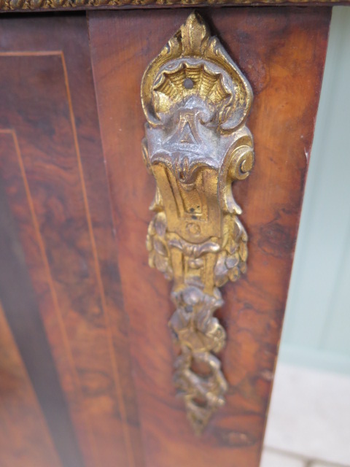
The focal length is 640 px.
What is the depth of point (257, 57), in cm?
26.9
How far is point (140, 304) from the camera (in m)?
0.37
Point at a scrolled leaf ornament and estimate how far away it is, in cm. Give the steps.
Position in the image: (196, 197)
Edge pixels: (193, 13), (199, 433)
Apparent size = sqrt((199 - 193)^2 + (433 - 13)^2) = 420 px
Actual size: about 19.0 cm
Depth = focal length * actual size / apparent size = 640 * 19.0 / 420 = 29.0 cm
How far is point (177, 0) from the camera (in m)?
0.25
